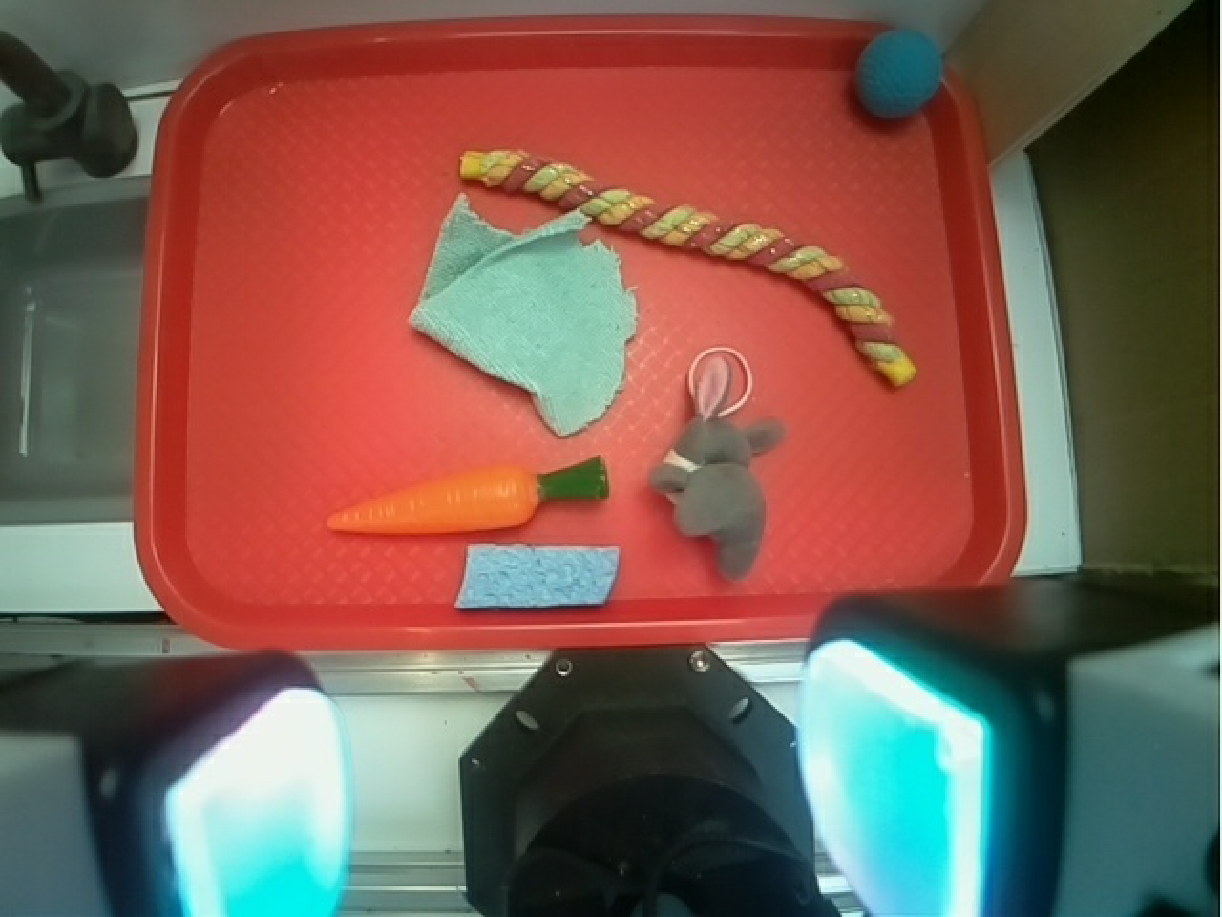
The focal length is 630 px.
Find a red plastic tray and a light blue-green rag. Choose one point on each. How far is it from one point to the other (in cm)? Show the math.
Red plastic tray: at (285, 287), depth ≈ 30.0 cm
Light blue-green rag: at (533, 316), depth ≈ 28.0 cm
Gap across the image ≈ 12.4 cm
Depth gap = 30.0 − 28.0 = 2.0 cm
Total distance = √(gap across the image² + depth gap²) = √(12.4² + 2.0²) = 12.6 cm
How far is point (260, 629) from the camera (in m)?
0.282
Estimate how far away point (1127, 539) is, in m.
0.272
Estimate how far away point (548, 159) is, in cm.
30.4
